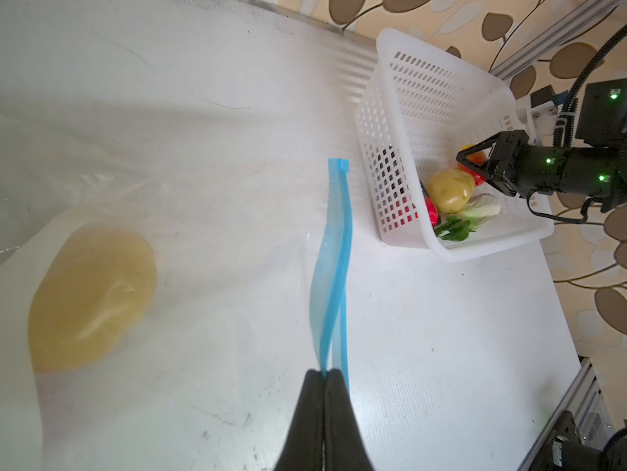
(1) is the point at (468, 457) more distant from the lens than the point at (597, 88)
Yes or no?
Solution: Yes
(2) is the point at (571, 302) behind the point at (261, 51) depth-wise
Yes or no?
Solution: Yes
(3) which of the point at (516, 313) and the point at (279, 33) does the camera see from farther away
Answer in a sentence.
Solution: The point at (516, 313) is further.
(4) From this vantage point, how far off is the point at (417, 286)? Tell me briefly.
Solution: Maybe 38.2 centimetres.
